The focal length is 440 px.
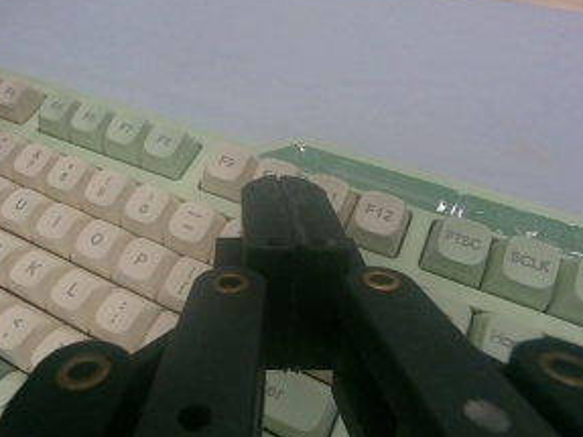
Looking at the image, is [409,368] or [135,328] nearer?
[409,368]

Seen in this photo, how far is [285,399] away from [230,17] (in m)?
0.252

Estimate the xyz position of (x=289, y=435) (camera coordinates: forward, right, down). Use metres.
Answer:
(0.116, -0.001, 0.057)

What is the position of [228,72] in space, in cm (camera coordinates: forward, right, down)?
(25.4, -3.7, -8.5)

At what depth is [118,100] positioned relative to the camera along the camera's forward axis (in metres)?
0.241

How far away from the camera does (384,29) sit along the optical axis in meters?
0.275

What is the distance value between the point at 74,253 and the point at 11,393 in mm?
48

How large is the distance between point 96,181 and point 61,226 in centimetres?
2.1

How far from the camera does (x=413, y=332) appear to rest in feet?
0.215

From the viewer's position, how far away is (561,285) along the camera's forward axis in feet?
0.438

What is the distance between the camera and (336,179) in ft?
0.496

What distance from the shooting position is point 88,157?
0.174m

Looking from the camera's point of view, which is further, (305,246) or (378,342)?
(305,246)

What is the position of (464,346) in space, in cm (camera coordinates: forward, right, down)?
(6.3, 2.4, 1.8)

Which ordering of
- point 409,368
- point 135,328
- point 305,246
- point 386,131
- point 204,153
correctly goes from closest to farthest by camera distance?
point 409,368, point 305,246, point 135,328, point 204,153, point 386,131

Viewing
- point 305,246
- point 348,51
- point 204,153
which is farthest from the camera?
point 348,51

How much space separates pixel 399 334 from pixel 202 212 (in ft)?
0.320

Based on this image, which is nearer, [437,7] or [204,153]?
[204,153]

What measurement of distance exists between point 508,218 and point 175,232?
0.363 feet

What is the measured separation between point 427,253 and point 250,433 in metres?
0.106

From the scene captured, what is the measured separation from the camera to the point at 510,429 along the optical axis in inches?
1.96

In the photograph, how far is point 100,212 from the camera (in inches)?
6.09

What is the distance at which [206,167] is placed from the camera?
0.159 metres
